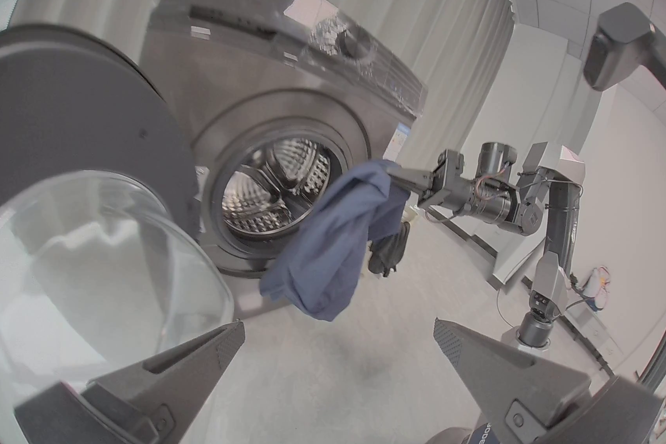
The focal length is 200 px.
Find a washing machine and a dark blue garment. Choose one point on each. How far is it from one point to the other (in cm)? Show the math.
Washing machine: at (281, 93), depth ≈ 27.8 cm
Dark blue garment: at (318, 269), depth ≈ 29.1 cm
Offset in the image plane ≈ 27.5 cm
Depth offset = 29.1 − 27.8 = 1.3 cm
Total distance = √(offset in the image plane² + depth offset²) = √(27.5² + 1.3²) = 27.5 cm
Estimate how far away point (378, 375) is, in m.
0.606
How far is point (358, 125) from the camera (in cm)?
40.7
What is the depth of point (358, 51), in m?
0.271
